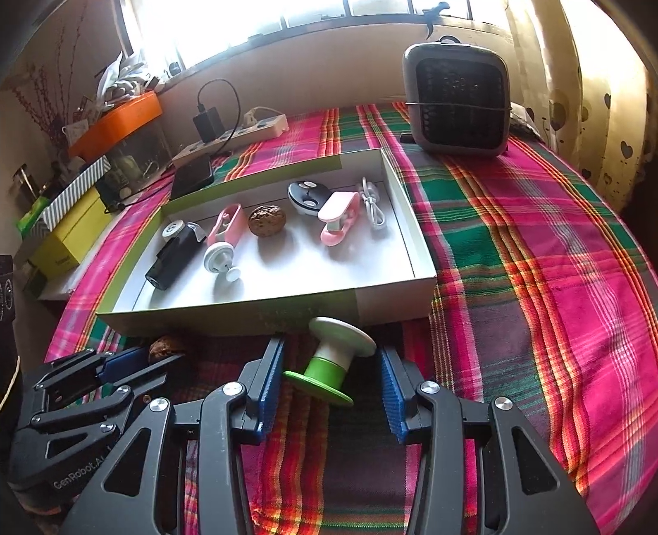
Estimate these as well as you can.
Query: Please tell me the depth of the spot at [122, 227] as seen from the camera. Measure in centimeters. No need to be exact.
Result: Depth: 33 centimeters.
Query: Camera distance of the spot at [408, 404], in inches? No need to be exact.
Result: Close to 3 inches.
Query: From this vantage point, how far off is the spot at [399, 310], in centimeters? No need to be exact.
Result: Its depth is about 12 centimeters.
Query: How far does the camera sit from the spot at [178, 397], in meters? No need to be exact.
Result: 0.12 meters or so.
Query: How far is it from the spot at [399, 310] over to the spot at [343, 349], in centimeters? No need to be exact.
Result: About 3 centimeters apart.
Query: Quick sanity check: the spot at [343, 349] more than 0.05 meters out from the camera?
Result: Yes.
